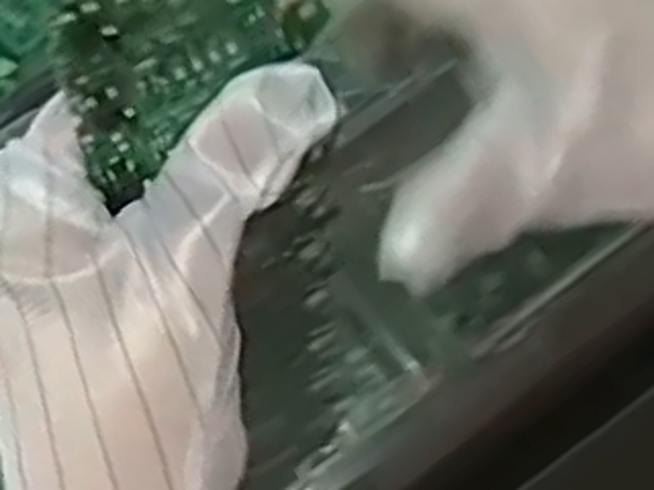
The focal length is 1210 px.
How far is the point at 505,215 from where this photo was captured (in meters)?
0.263

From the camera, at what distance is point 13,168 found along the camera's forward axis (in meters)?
0.240

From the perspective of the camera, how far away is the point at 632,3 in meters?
0.266

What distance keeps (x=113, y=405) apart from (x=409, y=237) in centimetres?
6.8

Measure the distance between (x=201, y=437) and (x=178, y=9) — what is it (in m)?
0.084

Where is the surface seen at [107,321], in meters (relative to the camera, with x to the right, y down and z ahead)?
(-0.043, 0.015, 0.235)

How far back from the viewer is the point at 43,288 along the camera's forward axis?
0.235m

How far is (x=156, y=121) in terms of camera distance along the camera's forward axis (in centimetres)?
24.7

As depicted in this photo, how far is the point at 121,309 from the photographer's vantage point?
23.7cm

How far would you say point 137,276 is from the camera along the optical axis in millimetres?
240

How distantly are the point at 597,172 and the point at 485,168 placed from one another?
0.028m

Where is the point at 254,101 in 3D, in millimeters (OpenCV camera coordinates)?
(-15, -30, 249)

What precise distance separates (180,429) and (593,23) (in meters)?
0.123

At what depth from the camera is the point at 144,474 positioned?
0.764ft

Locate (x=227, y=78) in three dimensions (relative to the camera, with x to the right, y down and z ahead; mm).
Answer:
(-21, -35, 250)

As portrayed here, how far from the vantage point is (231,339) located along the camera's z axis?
24.8cm
